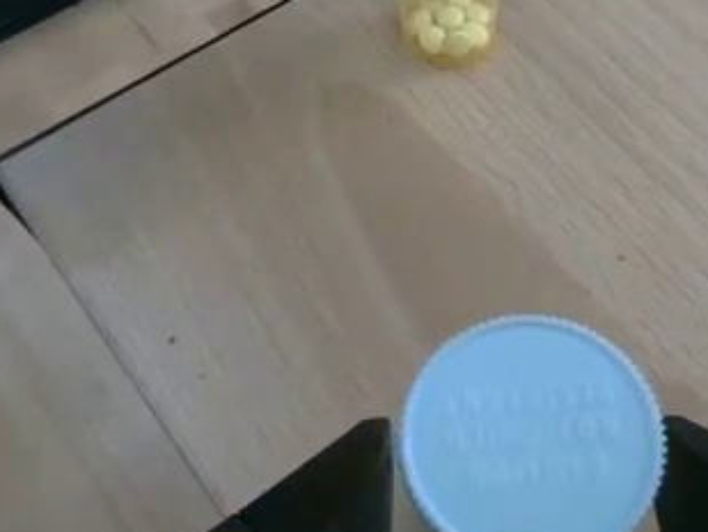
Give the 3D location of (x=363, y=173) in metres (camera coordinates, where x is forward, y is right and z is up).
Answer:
(0.164, 0.003, 0.020)

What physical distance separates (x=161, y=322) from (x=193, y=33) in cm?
28.7

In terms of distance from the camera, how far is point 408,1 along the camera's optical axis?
169mm

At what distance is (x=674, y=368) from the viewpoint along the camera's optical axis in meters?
0.13

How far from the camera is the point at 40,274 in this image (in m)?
0.34

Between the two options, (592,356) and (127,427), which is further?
(127,427)

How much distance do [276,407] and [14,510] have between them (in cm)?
19.9

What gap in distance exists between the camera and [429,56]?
0.17 m

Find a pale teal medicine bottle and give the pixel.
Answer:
[530, 452]

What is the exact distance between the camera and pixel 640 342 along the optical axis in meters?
0.14

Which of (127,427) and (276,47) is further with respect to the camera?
(127,427)

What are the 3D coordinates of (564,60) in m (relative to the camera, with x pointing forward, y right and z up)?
(0.172, 0.050, 0.048)

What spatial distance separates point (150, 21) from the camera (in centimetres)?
41.2

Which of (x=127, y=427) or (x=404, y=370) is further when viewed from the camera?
(x=127, y=427)

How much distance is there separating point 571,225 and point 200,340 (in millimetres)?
78

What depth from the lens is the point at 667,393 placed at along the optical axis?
0.13 meters

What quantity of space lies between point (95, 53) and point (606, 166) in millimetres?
321

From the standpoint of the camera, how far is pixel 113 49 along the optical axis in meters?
0.41
